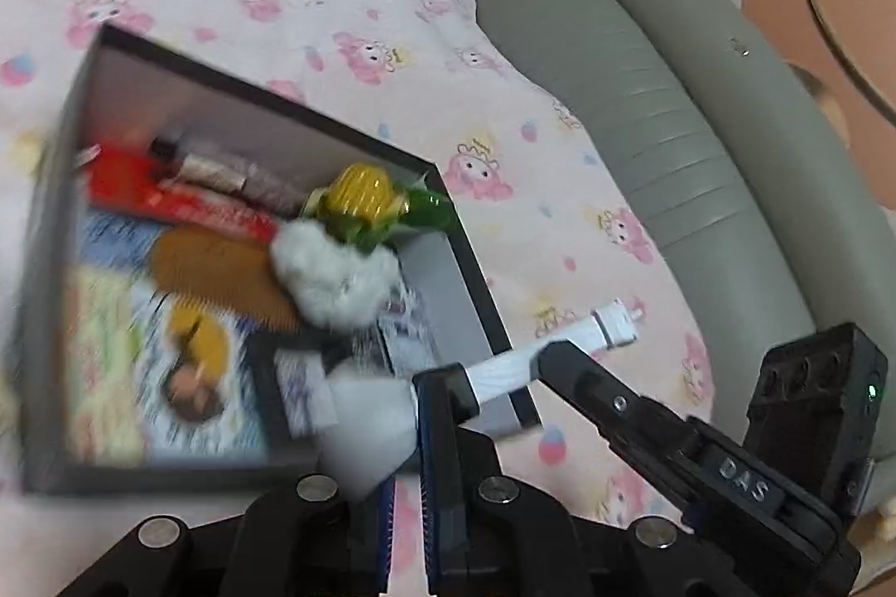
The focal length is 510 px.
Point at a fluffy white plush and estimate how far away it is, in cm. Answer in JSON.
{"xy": [338, 285], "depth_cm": 30.2}
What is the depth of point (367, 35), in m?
0.572
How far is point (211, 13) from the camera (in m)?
0.437
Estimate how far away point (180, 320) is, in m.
0.253
